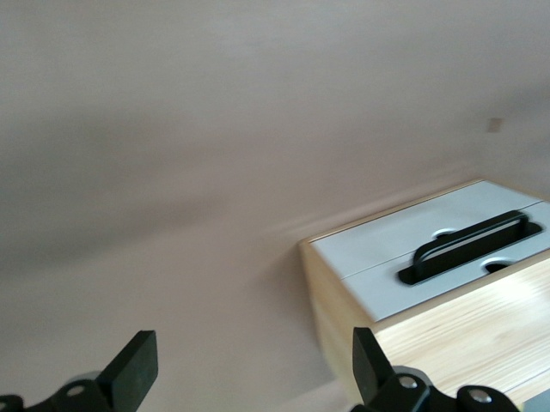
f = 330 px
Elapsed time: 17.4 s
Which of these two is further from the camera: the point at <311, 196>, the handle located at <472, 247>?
point at <311, 196>

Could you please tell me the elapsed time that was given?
The elapsed time is 17.4 s.

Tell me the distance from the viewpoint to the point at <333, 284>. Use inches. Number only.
16.4

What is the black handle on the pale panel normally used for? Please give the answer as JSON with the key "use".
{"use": "gripping to lift or pull"}

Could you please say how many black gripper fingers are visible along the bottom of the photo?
Two gripper fingers

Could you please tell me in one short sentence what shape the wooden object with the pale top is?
It is a rectangular box shape.

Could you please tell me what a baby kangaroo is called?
A joey

